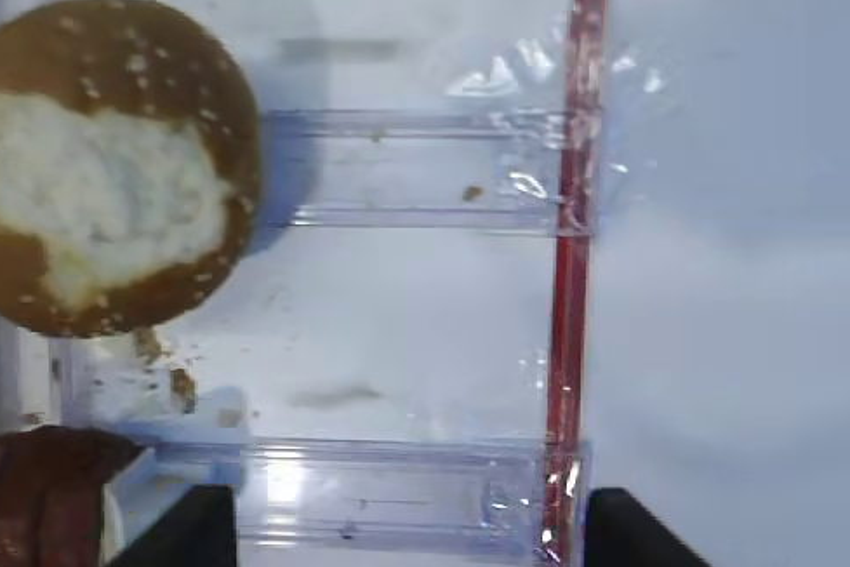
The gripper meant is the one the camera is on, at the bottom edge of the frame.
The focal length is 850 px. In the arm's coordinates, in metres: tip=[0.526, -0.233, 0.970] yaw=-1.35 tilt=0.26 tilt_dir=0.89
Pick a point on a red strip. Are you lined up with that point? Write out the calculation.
Red strip: at (558, 432)
Where the gripper would land: (486, 339)
Error right in the picture ≈ 0.024 m
Error up in the picture ≈ -0.030 m
Picture right, in the arm's axes = (cos(yaw), sin(yaw)) = (cos(-1.35), sin(-1.35)) = (0.219, -0.976)
Picture up, in the arm's axes = (-sin(yaw), cos(yaw)) = (0.976, 0.219)
Move = error right * picture right + error up * picture up = 0.024 * (0.219, -0.976) + (-0.030) * (0.976, 0.219) = (-0.024, -0.030) m
Target = tip + move = (0.526, -0.233) + (-0.024, -0.030) = (0.502, -0.263) m
Length of the move = sqrt((-0.024)^2 + (-0.030)^2) = 0.038 m
Lined up (within 0.02 m)? 0.038 >= 0.02, so no
